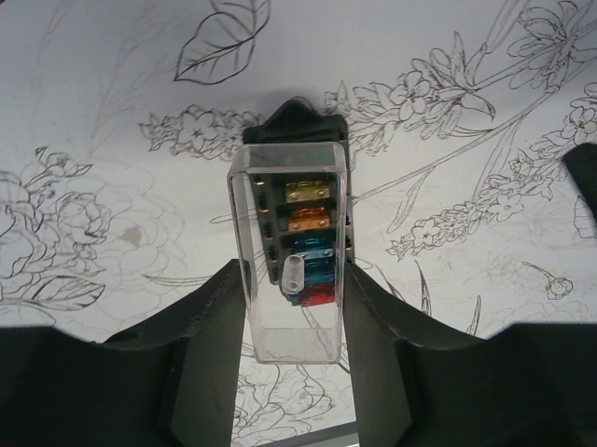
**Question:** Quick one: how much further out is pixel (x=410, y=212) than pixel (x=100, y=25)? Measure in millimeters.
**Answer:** 62

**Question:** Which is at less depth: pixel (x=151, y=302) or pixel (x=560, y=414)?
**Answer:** pixel (x=560, y=414)

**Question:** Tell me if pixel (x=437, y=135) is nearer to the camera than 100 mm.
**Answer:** No

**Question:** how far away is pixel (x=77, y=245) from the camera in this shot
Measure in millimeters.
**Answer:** 205

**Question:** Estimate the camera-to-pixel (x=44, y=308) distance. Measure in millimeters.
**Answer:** 224

